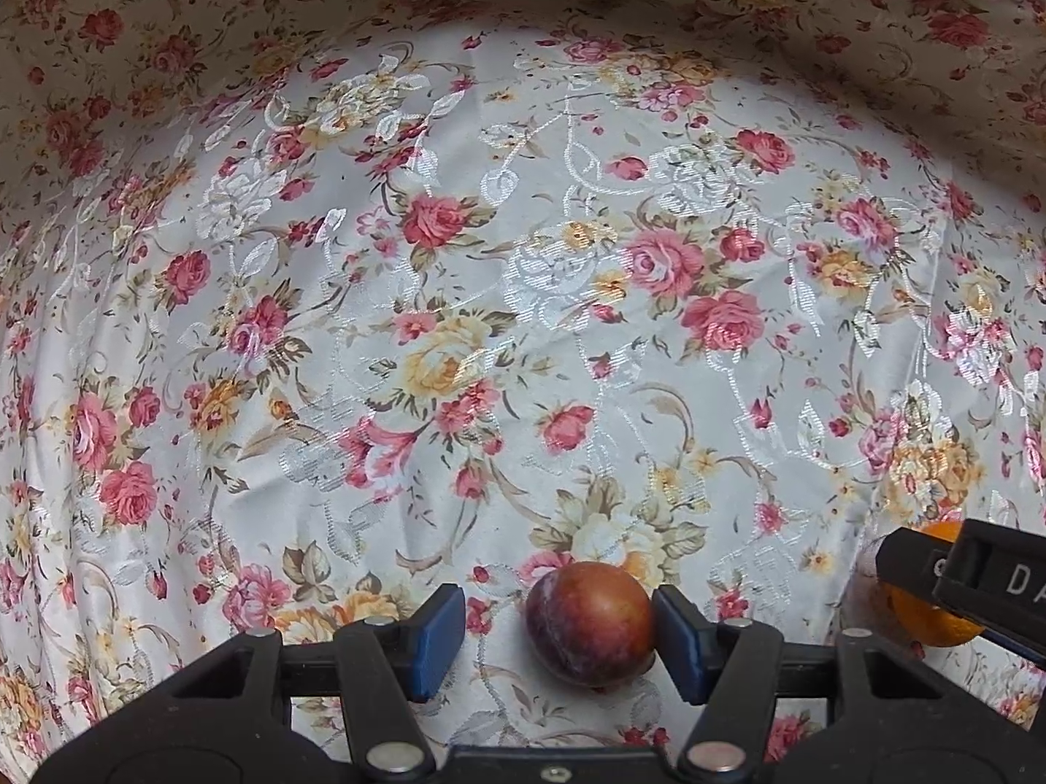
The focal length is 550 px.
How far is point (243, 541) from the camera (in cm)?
16.0
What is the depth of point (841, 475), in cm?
17.4
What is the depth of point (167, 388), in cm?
16.8
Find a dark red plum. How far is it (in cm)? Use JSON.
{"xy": [590, 622], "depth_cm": 13.3}
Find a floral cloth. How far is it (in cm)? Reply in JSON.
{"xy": [481, 286], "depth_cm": 17.6}
